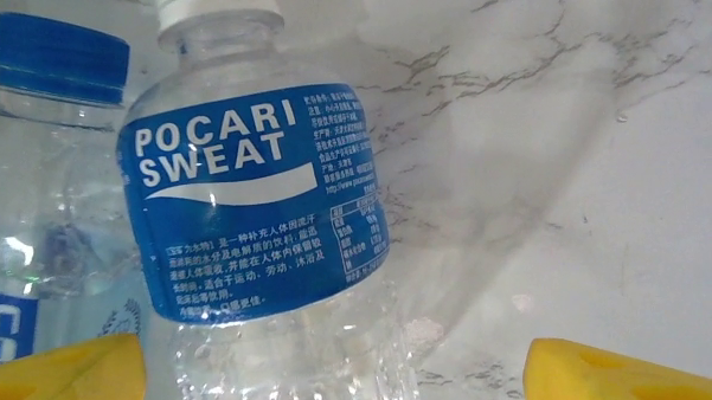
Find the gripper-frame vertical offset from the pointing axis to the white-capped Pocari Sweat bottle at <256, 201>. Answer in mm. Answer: Up 27 mm
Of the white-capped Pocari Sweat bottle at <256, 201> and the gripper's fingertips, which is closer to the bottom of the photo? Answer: The gripper's fingertips
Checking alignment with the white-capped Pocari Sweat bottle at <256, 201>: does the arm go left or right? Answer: Left
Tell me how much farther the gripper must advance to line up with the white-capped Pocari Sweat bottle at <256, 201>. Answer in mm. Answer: Around 17 mm
